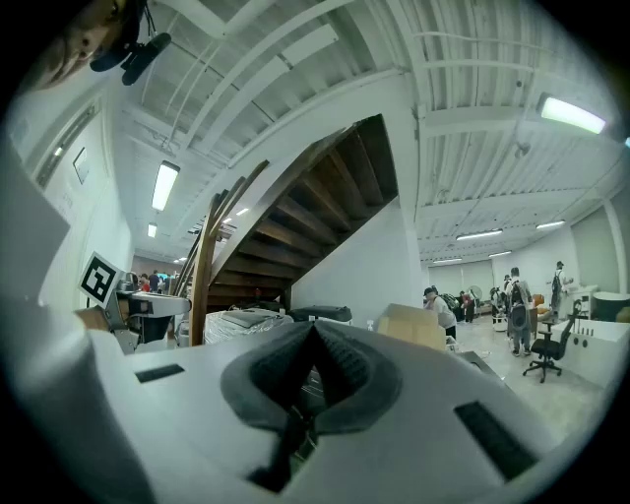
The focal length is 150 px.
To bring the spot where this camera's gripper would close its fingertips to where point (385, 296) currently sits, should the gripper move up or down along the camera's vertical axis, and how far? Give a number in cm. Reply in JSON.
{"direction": "down", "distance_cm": 52.2}

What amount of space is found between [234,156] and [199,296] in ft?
5.010

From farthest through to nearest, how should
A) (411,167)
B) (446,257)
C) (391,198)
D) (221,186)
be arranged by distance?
(446,257), (391,198), (221,186), (411,167)

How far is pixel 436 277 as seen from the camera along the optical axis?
14.581ft

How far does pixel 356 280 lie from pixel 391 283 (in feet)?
1.433

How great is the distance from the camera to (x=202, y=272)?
134.3cm

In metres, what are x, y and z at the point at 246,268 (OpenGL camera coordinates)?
(-0.741, -0.202, -1.551)

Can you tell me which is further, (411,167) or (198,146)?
(411,167)

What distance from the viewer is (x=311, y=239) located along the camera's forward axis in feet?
6.074

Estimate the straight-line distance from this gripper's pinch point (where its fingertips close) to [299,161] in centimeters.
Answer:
114.4

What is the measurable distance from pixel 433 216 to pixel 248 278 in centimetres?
310.4

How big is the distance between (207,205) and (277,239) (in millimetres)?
1397

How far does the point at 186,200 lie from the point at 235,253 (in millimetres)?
1756

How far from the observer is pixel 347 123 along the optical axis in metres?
0.806

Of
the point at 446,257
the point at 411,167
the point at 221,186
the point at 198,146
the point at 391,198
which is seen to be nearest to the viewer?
the point at 198,146

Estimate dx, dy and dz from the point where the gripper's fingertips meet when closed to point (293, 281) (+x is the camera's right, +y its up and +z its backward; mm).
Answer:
(-305, -438, -2191)

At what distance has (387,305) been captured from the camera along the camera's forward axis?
64.42 inches

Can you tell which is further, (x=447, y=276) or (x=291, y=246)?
(x=447, y=276)

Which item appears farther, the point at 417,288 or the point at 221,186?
the point at 417,288

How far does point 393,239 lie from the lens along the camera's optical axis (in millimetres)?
1757

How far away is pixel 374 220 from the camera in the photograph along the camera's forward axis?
1.888 metres

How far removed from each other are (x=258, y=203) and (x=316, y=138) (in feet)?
2.232

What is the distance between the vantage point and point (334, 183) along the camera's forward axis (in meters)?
1.273

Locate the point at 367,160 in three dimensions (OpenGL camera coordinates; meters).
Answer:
(0.476, 0.785, -1.150)

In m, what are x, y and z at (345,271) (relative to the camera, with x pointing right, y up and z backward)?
(0.425, -0.288, -1.970)

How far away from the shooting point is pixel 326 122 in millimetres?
810

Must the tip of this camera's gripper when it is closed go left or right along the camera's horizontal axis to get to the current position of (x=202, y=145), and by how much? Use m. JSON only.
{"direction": "left", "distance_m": 0.908}
